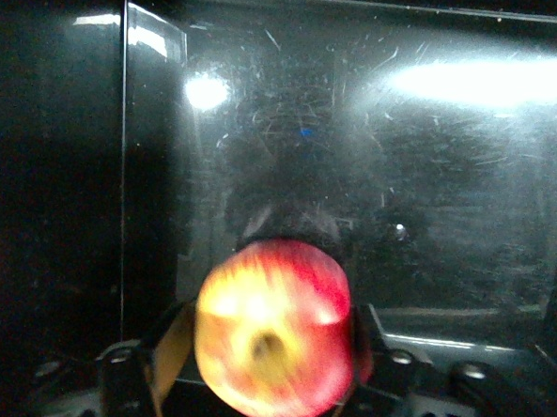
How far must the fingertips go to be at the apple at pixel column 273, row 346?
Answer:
That's about 3.2 centimetres.
